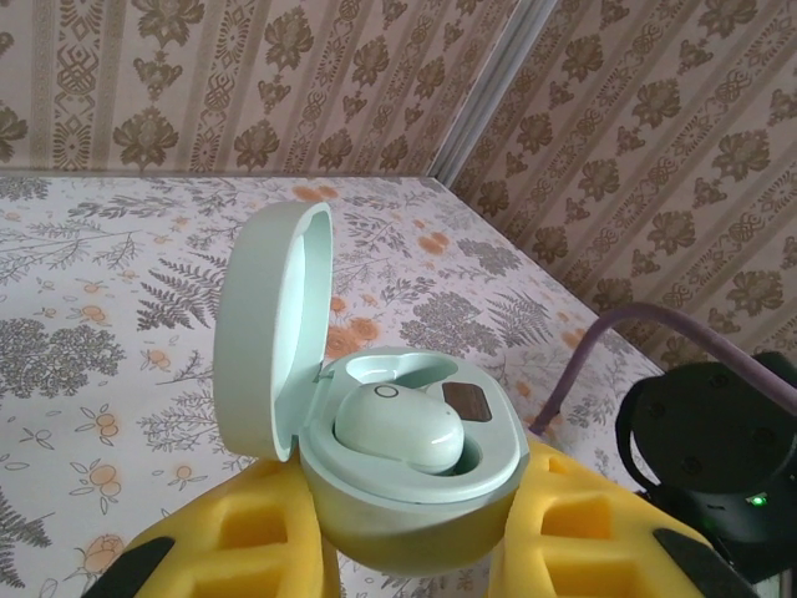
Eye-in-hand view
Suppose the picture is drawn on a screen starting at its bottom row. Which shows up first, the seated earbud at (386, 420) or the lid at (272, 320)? The seated earbud.
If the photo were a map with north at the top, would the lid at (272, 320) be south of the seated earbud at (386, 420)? No.
